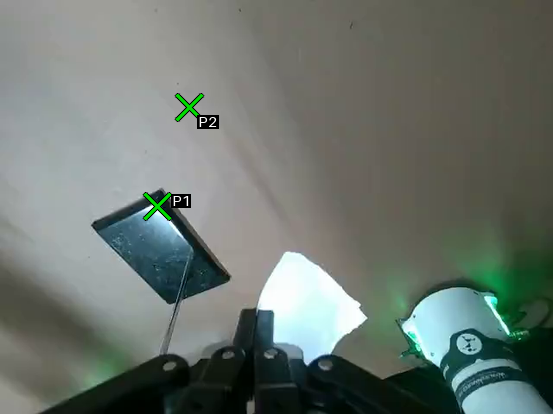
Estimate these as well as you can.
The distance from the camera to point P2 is 17.3 inches.
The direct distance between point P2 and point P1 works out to 6.3 inches.
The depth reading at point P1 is 19.8 inches.
